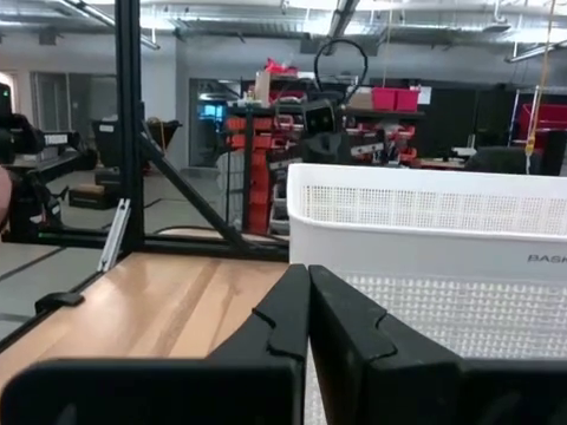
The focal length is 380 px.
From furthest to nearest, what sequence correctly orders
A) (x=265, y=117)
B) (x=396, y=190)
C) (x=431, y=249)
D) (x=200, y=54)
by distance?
1. (x=200, y=54)
2. (x=265, y=117)
3. (x=396, y=190)
4. (x=431, y=249)

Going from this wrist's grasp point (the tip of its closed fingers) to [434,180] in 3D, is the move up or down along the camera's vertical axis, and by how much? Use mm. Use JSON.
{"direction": "up", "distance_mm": 53}

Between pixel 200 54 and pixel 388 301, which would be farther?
pixel 200 54

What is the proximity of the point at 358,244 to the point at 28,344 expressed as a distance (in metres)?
0.44

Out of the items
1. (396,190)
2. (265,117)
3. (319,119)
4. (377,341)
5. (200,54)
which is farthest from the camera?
(200,54)

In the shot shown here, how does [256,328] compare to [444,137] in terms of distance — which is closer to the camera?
[256,328]

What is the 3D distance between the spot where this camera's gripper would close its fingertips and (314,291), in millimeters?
22

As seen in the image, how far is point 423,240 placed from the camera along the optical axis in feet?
0.58

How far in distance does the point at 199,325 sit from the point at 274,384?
0.49 meters

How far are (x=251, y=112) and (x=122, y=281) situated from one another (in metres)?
2.08

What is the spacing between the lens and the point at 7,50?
4.77 meters

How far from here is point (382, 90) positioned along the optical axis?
6.995ft

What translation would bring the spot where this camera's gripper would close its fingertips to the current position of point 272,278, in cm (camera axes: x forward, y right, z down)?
(55.3, -2.6, 9.4)

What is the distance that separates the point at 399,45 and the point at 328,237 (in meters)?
4.89

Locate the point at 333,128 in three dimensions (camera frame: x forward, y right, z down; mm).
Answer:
(594, 77, -130)

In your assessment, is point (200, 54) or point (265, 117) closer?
point (265, 117)

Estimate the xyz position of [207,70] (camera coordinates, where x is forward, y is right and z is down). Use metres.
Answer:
(5.068, -1.018, -1.897)

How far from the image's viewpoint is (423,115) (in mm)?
2089

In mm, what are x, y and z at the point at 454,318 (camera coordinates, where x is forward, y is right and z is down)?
(188, 83, 51)

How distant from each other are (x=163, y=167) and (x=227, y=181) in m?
1.96

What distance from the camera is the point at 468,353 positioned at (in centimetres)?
19.4

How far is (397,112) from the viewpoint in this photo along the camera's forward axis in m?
2.11

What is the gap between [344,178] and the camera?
1.360ft

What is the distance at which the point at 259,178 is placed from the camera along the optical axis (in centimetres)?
261.2

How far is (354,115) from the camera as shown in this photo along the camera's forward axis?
2.15 meters

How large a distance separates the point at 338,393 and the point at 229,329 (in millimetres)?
440

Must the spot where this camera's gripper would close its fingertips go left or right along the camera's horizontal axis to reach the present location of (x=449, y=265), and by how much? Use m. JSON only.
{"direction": "right", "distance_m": 0.071}
